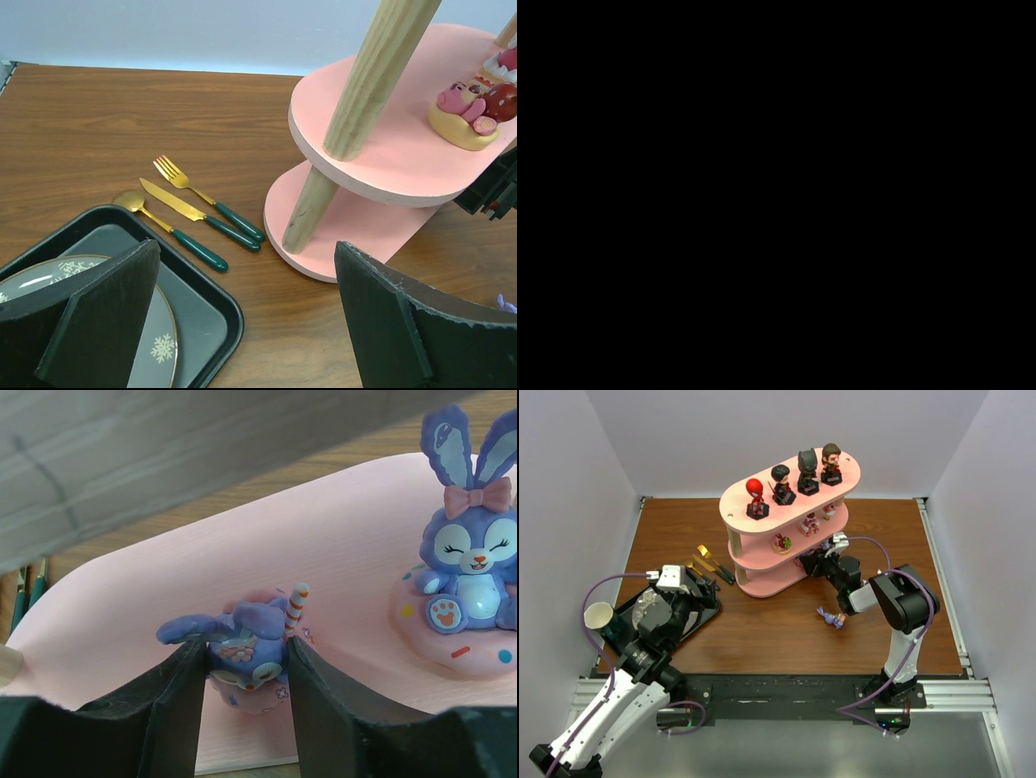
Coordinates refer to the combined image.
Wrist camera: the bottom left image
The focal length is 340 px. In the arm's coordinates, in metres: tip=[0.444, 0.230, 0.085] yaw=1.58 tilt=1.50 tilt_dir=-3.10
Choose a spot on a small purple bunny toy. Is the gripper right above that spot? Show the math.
Small purple bunny toy: pixel (255, 640)
Spot straight below the gripper: (246, 642)
Error right in the image ≈ 0.011 m
Error up in the image ≈ -0.009 m
Image right, in the arm's axes = (cos(yaw), sin(yaw)) = (cos(1.58), sin(1.58)) = (-0.009, 1.000)
Image up, in the arm's axes = (-sin(yaw), cos(yaw)) = (-1.000, -0.009)
Move = error right × image right + error up × image up = 0.011 × (-0.009, 1.000) + (-0.009) × (-1.000, -0.009) = (0.009, 0.011) m
Goal = tip + move = (0.444, 0.230) + (0.009, 0.011) = (0.453, 0.241) m
Distance to move = √(0.009² + 0.011²) = 0.014 m
Lined up (within 0.02 m)? 0.014 < 0.02, so yes
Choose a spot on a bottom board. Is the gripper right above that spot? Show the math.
Bottom board: pixel (122, 622)
Spot straight below the gripper: (246, 642)
Error right in the image ≈ -0.108 m
Error up in the image ≈ 0.055 m
Image right, in the arm's axes = (cos(yaw), sin(yaw)) = (cos(1.58), sin(1.58)) = (-0.009, 1.000)
Image up, in the arm's axes = (-sin(yaw), cos(yaw)) = (-1.000, -0.009)
Move = error right × image right + error up × image up = -0.108 × (-0.009, 1.000) + 0.055 × (-1.000, -0.009) = (-0.054, -0.108) m
Goal = tip + move = (0.444, 0.230) + (-0.054, -0.108) = (0.390, 0.122) m
Distance to move = √((-0.054)² + (-0.108)²) = 0.121 m
Lined up (within 0.02 m)? 0.121 ≥ 0.02, so no
